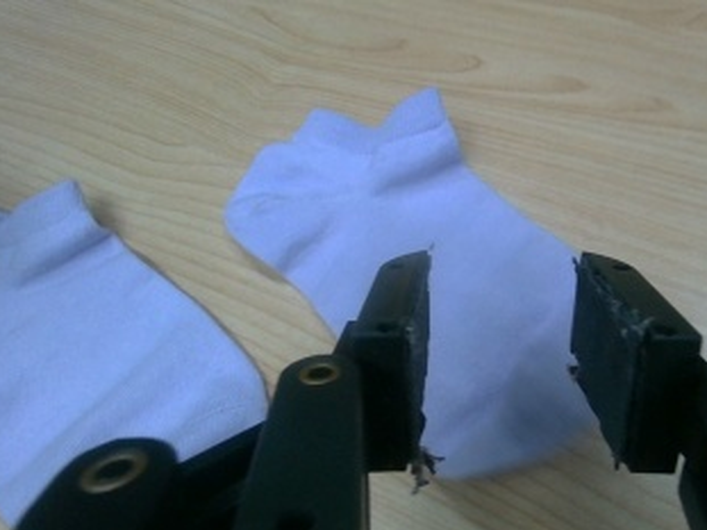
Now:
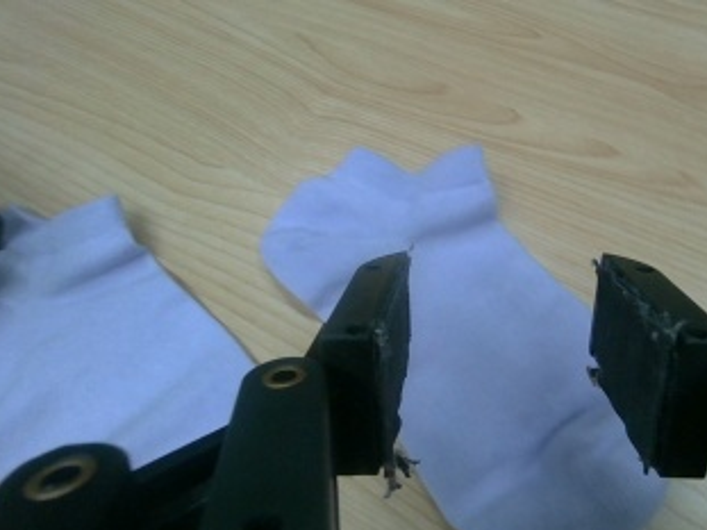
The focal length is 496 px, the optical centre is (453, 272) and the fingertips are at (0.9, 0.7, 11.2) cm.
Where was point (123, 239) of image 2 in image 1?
[85, 222]
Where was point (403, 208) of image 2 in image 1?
[365, 162]
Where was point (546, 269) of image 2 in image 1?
[516, 208]
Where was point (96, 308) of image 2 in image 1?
[64, 293]
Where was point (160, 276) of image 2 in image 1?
[125, 256]
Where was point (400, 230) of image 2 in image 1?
[364, 184]
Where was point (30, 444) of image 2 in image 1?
[5, 432]
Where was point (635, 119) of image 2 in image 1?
[602, 50]
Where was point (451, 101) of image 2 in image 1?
[411, 54]
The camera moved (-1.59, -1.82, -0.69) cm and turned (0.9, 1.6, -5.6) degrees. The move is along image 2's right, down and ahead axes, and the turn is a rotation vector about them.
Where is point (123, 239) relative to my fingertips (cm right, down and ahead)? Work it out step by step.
Match in image 1: (85, 222)
Lens distortion: small
Without the rotation = (85, 222) rotated by (-0.9, -1.6, 5.6) degrees = (70, 192)
Shift in x = 70 - 123 = -53 px
Pixels from centre = 70 - 453 = -383 px
Depth = (focal length · move right - pixels from centre · move ahead) / shift = (496 · (-1.59) - (-383) · (-0.69)) / (-53) = (-788.64 - 264.27) / (-53) = -1052.91 / (-53) = 19.9 cm
Right of the camera = (x - centre x) · depth / focal length = (123 - 453) · 19.9 / 496 = -13.2 cm
Down from the camera = (y - centre y) · depth / focal length = (239 - 272) · 19.9 / 496 = -1.3 cm
Offset = (right, down, depth) - fingertips = (-13.2, -1.3, 19.9) - (0.9, 0.7, 11.2) = (-14.1, -2.0, 8.7) cm
Between the fingers? no
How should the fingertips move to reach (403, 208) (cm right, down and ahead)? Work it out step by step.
Match in image 1: (365, 162)
Lens distortion: small
Without the rotation = (365, 162) rotated by (-0.9, -1.6, 5.6) degrees = (362, 161)
Shift in y = 161 - 208 = -47 px
Pixels from centre = 161 - 272 = -111 px
Depth = (focal length · move down - pixels from centre · move ahead) / shift = (496 · (-1.82) - (-111) · (-0.69)) / (-47) = (-902.72 - 76.59) / (-47) = -979.31 / (-47) = 20.8 cm
Right of the camera = (x - centre x) · depth / focal length = (403 - 453) · 20.8 / 496 = -2.1 cm
Down from the camera = (y - centre y) · depth / focal length = (208 - 272) · 20.8 / 496 = -2.7 cm
Offset = (right, down, depth) - fingertips = (-2.1, -2.7, 20.8) - (0.9, 0.7, 11.2) = (-3.0, -3.4, 9.6) cm
Between the fingers? no
